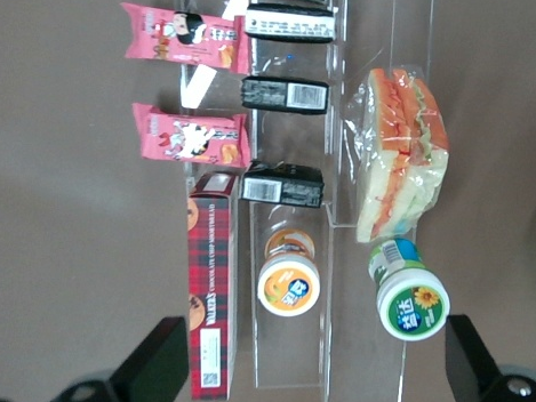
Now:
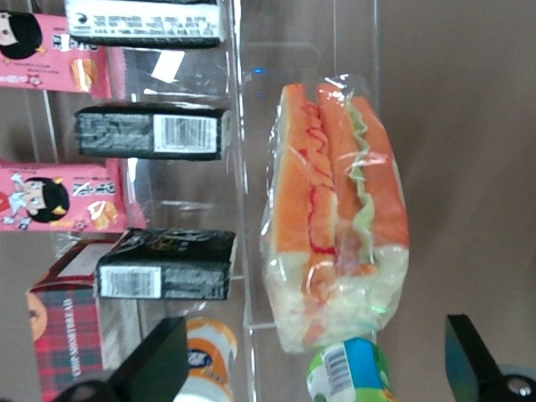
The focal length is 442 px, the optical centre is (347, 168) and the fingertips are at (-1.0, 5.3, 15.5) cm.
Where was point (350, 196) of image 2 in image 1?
[416, 129]
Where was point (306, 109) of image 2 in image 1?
[387, 83]
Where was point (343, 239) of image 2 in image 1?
[414, 147]
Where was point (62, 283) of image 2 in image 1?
[207, 194]
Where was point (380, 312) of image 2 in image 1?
[427, 199]
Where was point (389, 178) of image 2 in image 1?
[437, 122]
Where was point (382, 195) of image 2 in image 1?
[434, 129]
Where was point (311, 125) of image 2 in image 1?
[391, 92]
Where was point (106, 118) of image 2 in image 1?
[260, 83]
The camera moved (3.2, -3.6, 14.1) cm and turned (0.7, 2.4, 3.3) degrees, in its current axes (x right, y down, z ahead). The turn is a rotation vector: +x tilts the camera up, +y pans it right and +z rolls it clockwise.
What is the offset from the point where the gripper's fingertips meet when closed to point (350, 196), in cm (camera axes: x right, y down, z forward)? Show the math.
Match in image 1: (416, 129)
Lens distortion: small
Without the rotation = (416, 129) rotated by (-0.7, -2.4, -3.3) degrees = (395, 131)
Shift in y = 131 − 196 = -65 px
Pixels from centre = 131 − 168 = -37 px
Depth = (focal length × move down − pixels from centre × move ahead) / shift = (442 × (-3.6) − (-37) × 14.1) / (-65) = (-1591.2 − (-521.7)) / (-65) = -1069.5 / (-65) = 16.5 cm
Right of the camera = (x − centre x) × depth / focal length = (350 − 347) × 16.5 / 442 = 0.1 cm
Down from the camera = (y − centre y) × depth / focal length = (196 − 168) × 16.5 / 442 = 1.0 cm
Offset = (right, down, depth) − fingertips = (0.1, 1.0, 16.5) − (-1.0, 5.3, 15.5) = (1.1, -4.3, 1.0) cm
If I closed now, would that point be between the fingertips? no
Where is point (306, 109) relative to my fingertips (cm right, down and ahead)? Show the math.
Match in image 1: (387, 83)
Lens distortion: small
Without the rotation = (387, 83) rotated by (-0.7, -2.4, -3.3) degrees = (364, 87)
Shift in x = 364 − 306 = 58 px
Pixels from centre = 364 − 347 = 17 px
Depth = (focal length × move right − pixels from centre × move ahead) / shift = (442 × 3.2 − 17 × 14.1) / 58 = (1414.4 − 239.7) / 58 = 1174.7 / 58 = 20.3 cm
Right of the camera = (x − centre x) × depth / focal length = (306 − 347) × 20.3 / 442 = -1.9 cm
Down from the camera = (y − centre y) × depth / focal length = (109 − 168) × 20.3 / 442 = -2.7 cm
Offset = (right, down, depth) − fingertips = (-1.9, -2.7, 20.3) − (-1.0, 5.3, 15.5) = (-0.9, -8.0, 4.8) cm
If I closed now, would that point be between the fingertips? no
